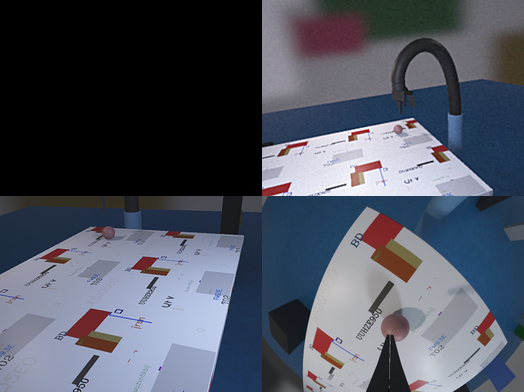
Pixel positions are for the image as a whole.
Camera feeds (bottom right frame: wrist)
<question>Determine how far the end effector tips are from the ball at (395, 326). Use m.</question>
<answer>0.061 meters.</answer>
